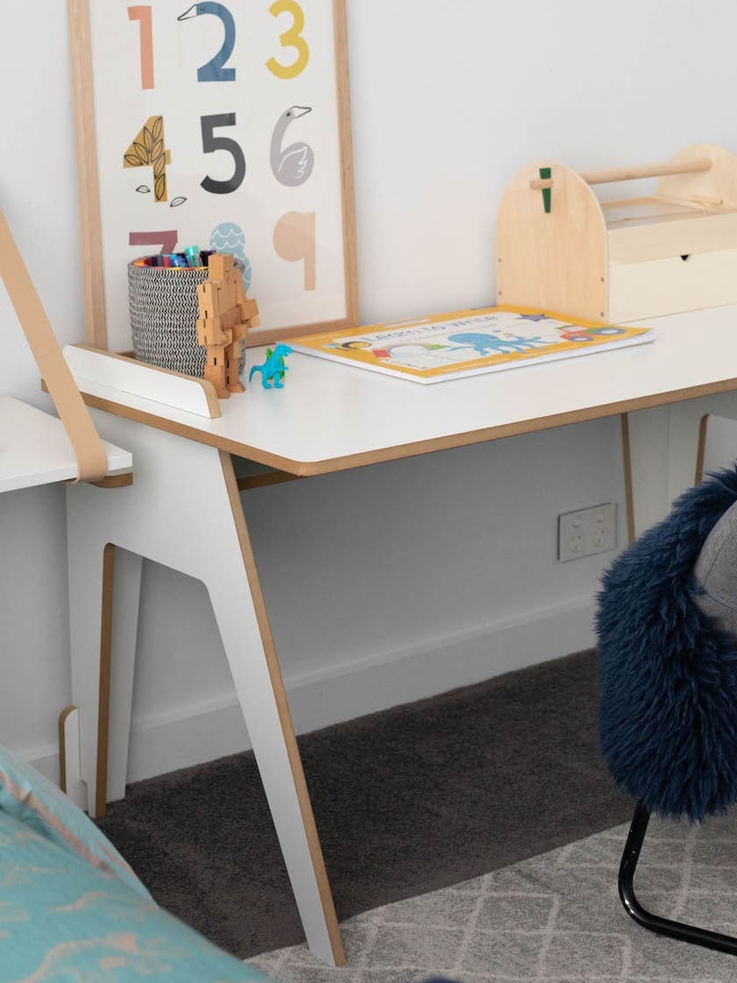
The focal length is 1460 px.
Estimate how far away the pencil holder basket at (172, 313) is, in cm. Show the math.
Endpoints: (170, 266), (170, 371)
Physical size: about 13.4 cm
Apparent size = 371 - 266 = 105 px
Depth = focal length * physical size / apparent size = 1460 * 13.4 / 105 = 186.3 cm
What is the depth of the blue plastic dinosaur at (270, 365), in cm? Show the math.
Endpoints: (277, 344), (266, 390)
Physical size: about 6.2 cm
Apparent size = sqrt((277 - 266)^2 + (390 - 344)^2) = 47 px
Depth = focal length * physical size / apparent size = 1460 * 6.2 / 47 = 192.6 cm
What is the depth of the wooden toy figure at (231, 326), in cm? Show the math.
Endpoints: (228, 254), (225, 399)
Physical size: about 18.3 cm
Apparent size = sqrt((228 - 225)^2 + (399 - 254)^2) = 145 px
Depth = focal length * physical size / apparent size = 1460 * 18.3 / 145 = 184.3 cm
